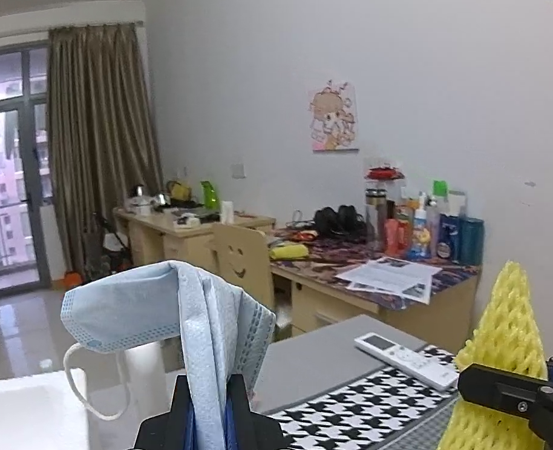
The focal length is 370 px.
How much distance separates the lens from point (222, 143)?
2463 millimetres

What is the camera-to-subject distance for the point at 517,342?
115 mm

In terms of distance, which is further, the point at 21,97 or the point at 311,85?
the point at 21,97

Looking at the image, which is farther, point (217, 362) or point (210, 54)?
point (210, 54)

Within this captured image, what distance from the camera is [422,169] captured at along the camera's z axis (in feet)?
4.16

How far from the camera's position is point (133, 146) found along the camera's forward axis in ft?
11.39

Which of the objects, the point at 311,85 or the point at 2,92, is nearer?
the point at 311,85

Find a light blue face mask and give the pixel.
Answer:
[199,329]

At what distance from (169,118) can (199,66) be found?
2.553 feet

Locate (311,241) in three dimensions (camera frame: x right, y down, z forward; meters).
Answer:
(0.130, 0.061, 1.392)

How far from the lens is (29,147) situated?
3.04 m

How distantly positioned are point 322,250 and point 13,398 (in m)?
1.13

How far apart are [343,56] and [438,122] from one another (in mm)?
530

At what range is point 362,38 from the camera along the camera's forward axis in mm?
1366

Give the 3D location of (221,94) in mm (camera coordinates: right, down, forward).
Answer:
(-339, -890, 2393)

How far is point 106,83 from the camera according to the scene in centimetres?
327.3

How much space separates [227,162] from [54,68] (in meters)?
2.18

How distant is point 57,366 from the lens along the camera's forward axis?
5.752 ft
